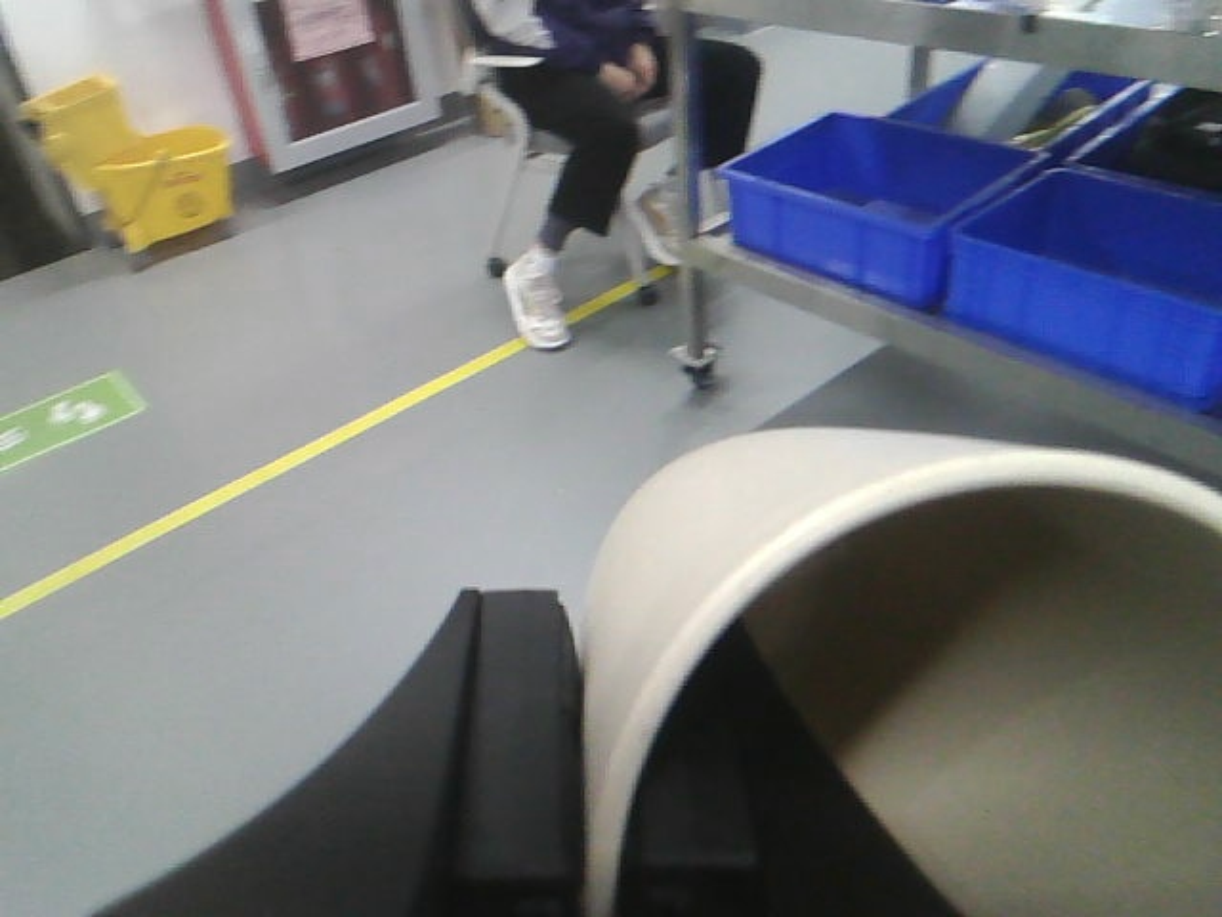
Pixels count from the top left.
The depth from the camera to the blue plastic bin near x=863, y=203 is 74.7 in.
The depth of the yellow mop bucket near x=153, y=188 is 117.8 in.
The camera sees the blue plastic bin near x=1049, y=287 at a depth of 53.1 in.
